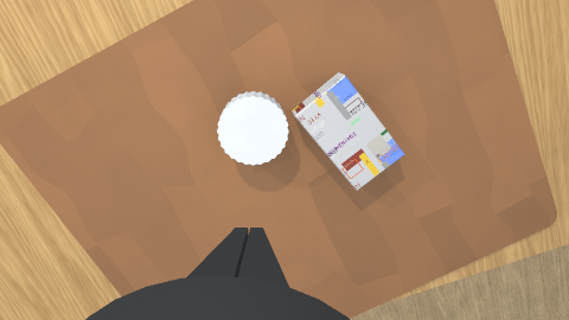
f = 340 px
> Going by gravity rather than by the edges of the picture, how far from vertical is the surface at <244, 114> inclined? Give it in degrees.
90
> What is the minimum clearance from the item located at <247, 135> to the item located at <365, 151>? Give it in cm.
0.5
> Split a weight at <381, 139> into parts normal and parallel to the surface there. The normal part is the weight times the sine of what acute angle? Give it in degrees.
90
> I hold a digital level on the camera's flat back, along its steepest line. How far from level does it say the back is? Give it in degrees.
20
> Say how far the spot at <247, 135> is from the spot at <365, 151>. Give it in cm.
7.6
